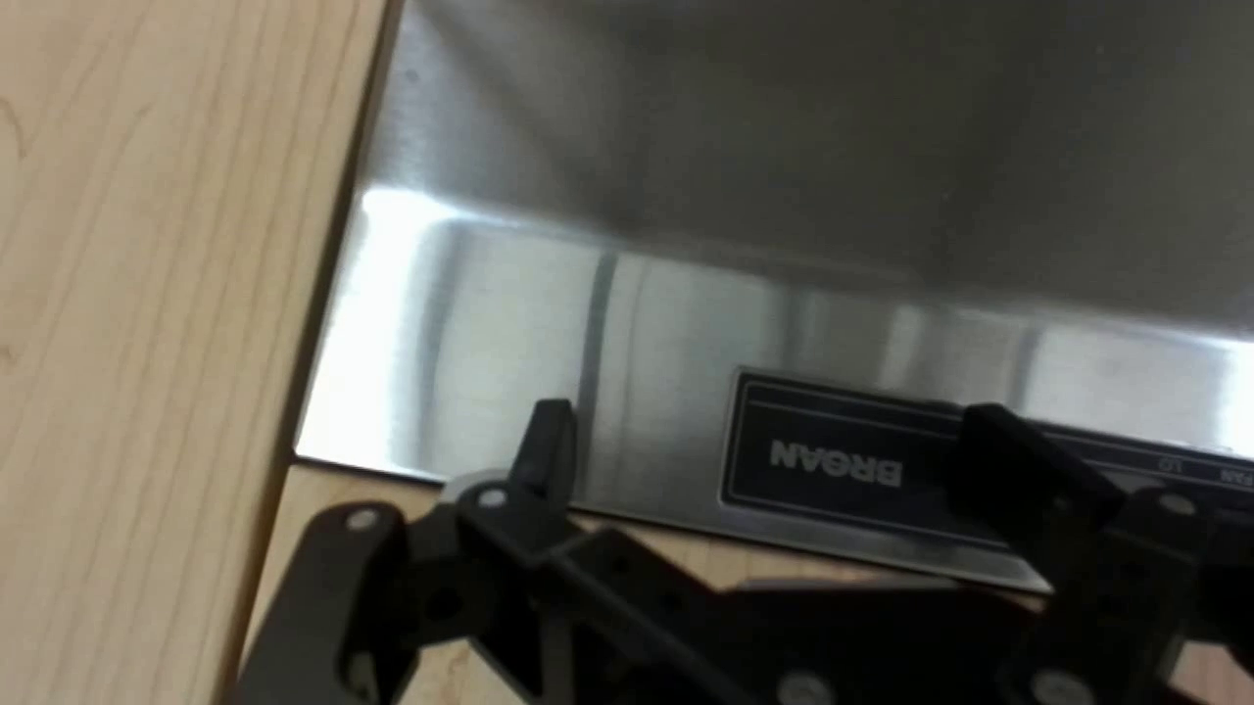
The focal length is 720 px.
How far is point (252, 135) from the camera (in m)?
0.17
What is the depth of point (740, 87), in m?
0.17
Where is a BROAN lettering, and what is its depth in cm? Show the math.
Location: (843, 463)
Endpoints: (771, 452), (901, 475)
Size in pixels = √((901 − 771)² + (475 − 452)²) = 132 px
True size ≈ 2.9 cm
Depth = focal length × true size ÷ size in pixels = 720 × 2.9 ÷ 132 = 15.8 cm
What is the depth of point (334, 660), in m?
0.08
